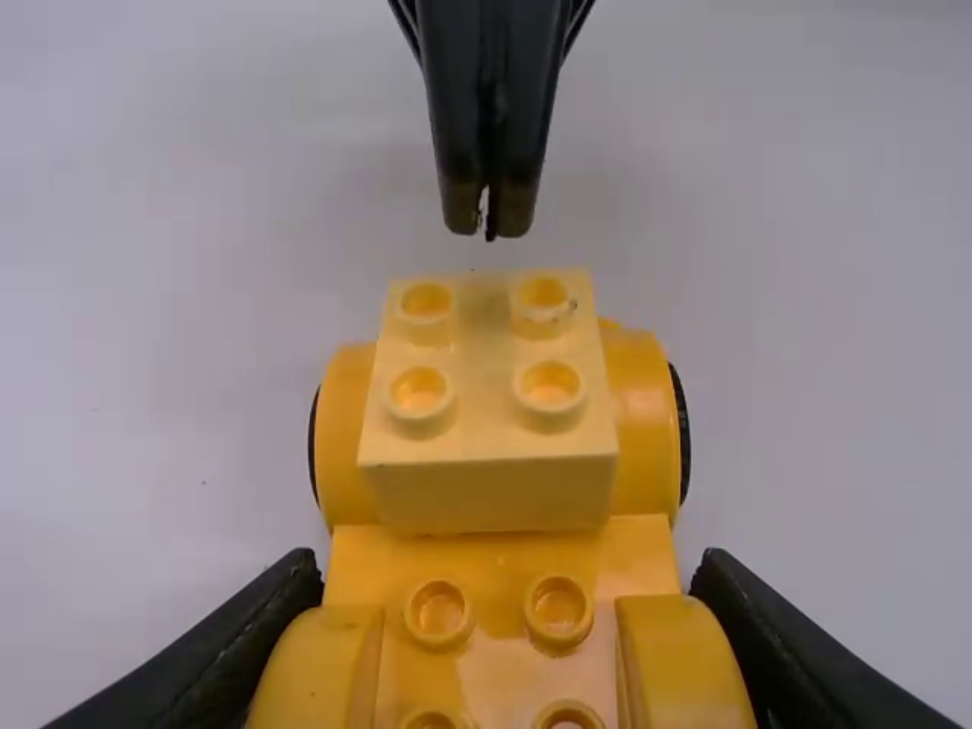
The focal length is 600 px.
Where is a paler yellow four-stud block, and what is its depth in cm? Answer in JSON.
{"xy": [491, 497], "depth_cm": 7.8}
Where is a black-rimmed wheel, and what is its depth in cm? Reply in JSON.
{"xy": [678, 432], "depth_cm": 8.8}
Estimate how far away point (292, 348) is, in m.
0.139
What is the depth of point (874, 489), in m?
0.110
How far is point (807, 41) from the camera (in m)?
0.225
